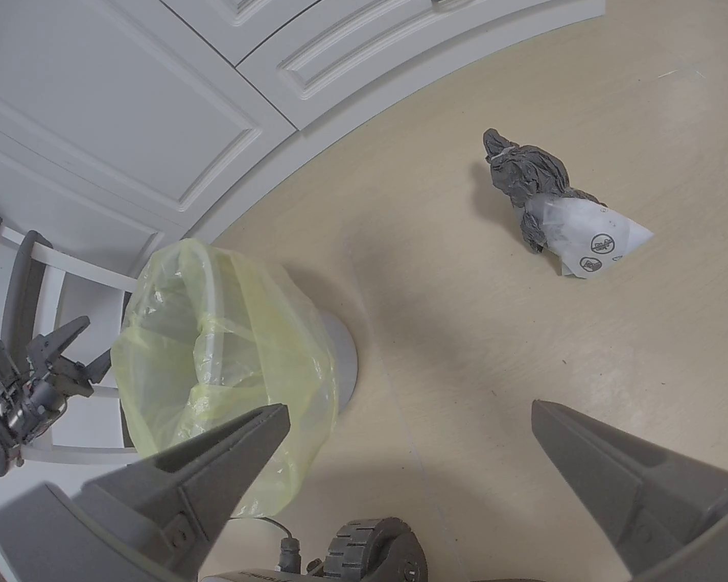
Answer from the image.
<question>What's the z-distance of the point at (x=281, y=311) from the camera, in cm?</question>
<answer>That's 23.0 centimetres.</answer>
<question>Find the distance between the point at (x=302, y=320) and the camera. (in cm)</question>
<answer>It's about 23.7 centimetres away.</answer>
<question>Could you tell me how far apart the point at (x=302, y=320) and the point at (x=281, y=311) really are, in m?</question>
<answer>~0.020 metres</answer>
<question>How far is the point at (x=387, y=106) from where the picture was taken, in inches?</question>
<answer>Maybe 19.6 inches.</answer>
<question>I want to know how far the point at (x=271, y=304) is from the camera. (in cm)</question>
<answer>The camera is 22.9 centimetres from the point at (x=271, y=304).</answer>
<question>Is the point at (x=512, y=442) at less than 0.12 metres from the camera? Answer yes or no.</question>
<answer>No.</answer>
